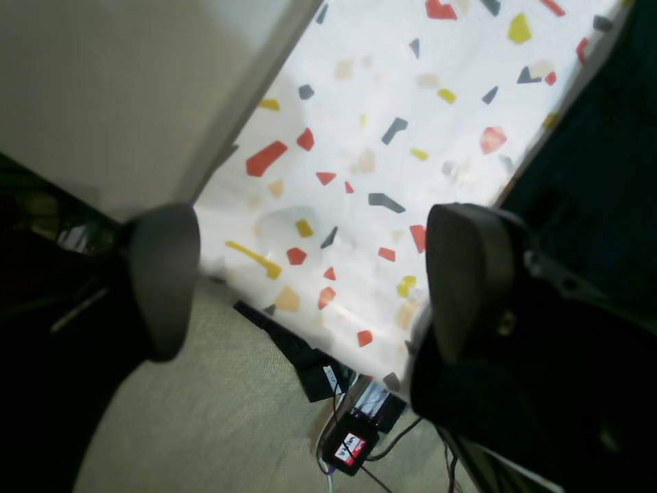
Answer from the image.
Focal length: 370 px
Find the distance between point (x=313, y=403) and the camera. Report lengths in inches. Roughly 38.8 inches.
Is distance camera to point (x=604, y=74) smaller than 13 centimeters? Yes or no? no
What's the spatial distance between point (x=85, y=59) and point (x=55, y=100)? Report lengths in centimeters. approx 2.4 centimeters
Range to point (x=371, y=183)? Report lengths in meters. About 0.186 meters from the camera.
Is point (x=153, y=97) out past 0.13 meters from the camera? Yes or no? yes
